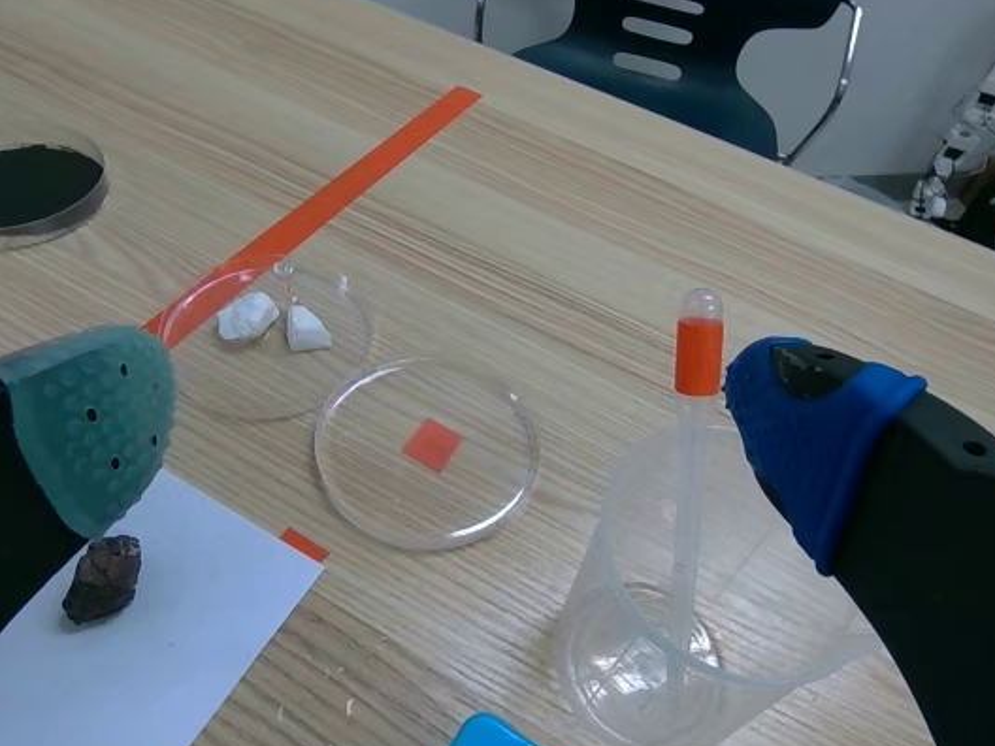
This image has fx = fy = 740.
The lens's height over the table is 26.6 cm.
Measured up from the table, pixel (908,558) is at 19.5 cm.
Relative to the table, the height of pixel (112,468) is 17.4 cm.
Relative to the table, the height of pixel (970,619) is 20.0 cm.
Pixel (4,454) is 18.8 cm above the table.
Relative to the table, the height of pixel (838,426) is 19.6 cm.
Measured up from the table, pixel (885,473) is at 19.8 cm.
